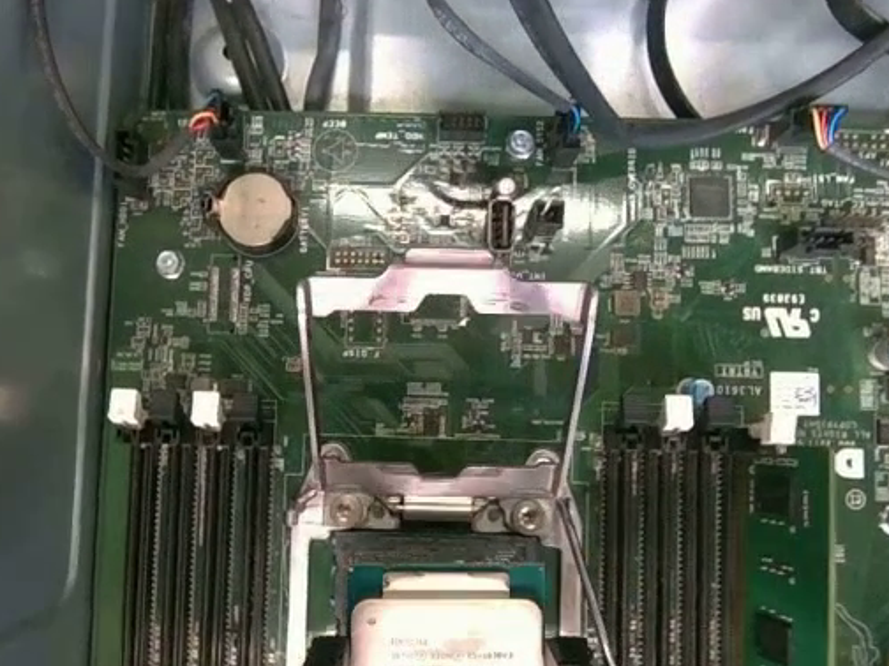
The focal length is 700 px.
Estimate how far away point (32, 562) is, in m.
0.161
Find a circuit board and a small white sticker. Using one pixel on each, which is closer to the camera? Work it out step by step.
Circuit board: at (782, 559), depth: about 16.1 cm
Small white sticker: at (796, 392), depth: about 18.4 cm
Comparison: 16.1 < 18.4
Closer: circuit board
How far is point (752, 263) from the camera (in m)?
0.187
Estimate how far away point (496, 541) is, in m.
0.168
